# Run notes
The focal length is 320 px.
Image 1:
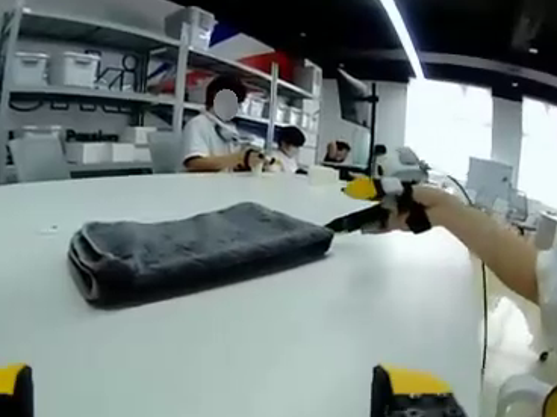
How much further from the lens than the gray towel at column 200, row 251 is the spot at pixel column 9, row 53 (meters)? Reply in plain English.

Seen from the camera, the spot at pixel column 9, row 53 lies further off than the gray towel at column 200, row 251 by about 0.92m.

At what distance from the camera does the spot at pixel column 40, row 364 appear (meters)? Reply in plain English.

Measured from the camera, the spot at pixel column 40, row 364 is 0.15m away.

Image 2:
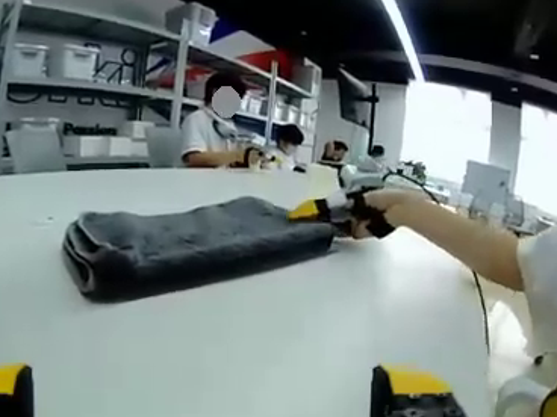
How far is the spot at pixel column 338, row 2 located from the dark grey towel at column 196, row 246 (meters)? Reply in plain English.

Measured in 3D, the distance from the spot at pixel column 338, row 2 to the dark grey towel at column 196, row 246 is 4.47m.

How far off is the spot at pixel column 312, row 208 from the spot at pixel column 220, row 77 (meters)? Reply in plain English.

The spot at pixel column 220, row 77 and the spot at pixel column 312, row 208 sit about 1.63m from each other.

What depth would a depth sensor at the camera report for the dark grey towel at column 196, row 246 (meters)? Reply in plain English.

The image puts the dark grey towel at column 196, row 246 at a depth of 0.33m.

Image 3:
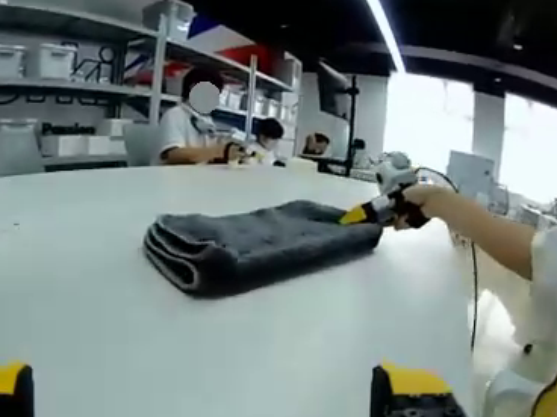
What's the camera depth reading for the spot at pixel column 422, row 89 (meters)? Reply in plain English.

From the lens, the spot at pixel column 422, row 89 is about 5.65m away.

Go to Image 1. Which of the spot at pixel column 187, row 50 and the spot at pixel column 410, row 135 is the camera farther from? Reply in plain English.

Of the spot at pixel column 187, row 50 and the spot at pixel column 410, row 135, the one farther from the camera is the spot at pixel column 410, row 135.

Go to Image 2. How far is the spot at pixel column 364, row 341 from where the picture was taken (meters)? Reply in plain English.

From where the picture was taken, the spot at pixel column 364, row 341 is about 0.25m away.

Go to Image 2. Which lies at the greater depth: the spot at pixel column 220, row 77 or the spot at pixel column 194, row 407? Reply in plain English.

Measured from the camera, the farther of the spot at pixel column 220, row 77 and the spot at pixel column 194, row 407 is the spot at pixel column 220, row 77.

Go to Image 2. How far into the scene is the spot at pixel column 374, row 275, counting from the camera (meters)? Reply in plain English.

The range from the camera to the spot at pixel column 374, row 275 is 0.41m.

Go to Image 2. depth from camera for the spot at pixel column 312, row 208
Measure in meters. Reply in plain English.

The distance between the lens and the spot at pixel column 312, row 208 is 0.51m.

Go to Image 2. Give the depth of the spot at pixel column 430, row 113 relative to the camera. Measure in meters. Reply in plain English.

The estimated depth of the spot at pixel column 430, row 113 from the camera is 5.70m.

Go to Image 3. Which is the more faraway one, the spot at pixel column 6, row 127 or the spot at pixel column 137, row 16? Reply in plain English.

Out of the spot at pixel column 6, row 127 and the spot at pixel column 137, row 16, the one further from the camera is the spot at pixel column 137, row 16.

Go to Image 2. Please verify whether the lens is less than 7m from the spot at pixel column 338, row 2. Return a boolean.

True

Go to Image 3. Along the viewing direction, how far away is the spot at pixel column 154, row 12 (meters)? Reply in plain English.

The spot at pixel column 154, row 12 sits 2.53m from the camera.

